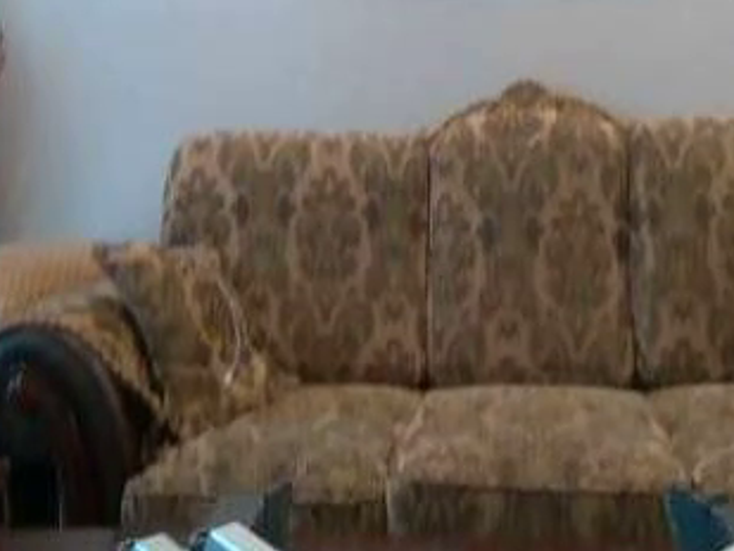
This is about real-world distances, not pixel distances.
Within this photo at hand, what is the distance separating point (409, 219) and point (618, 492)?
0.870 m

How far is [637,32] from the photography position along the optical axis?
7.042ft

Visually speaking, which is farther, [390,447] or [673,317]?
[673,317]

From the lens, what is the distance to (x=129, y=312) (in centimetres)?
173.1

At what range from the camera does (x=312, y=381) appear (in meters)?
2.002

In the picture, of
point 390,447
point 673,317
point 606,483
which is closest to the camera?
point 606,483

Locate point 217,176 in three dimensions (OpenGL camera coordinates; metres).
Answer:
(-0.398, 0.202, -2.118)

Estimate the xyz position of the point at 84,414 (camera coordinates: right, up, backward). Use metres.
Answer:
(-0.549, -0.202, -1.566)

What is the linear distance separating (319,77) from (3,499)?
120.1 centimetres

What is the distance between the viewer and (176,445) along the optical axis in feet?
5.286

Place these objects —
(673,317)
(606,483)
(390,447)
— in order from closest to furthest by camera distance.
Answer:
(606,483)
(390,447)
(673,317)

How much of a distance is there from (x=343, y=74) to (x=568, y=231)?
0.787 metres

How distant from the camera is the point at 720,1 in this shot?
2093 mm

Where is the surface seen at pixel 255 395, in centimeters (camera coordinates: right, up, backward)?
(-25.0, -20.2, -179.6)

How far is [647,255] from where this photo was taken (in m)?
1.885

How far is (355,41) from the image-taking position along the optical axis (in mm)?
2301

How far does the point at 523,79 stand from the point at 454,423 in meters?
0.947

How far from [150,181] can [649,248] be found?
4.895 feet

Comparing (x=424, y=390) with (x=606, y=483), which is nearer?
(x=606, y=483)

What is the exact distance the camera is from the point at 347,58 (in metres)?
2.308

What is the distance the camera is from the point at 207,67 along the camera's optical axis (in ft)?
7.840

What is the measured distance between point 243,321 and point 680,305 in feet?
3.530

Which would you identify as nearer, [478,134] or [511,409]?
[511,409]
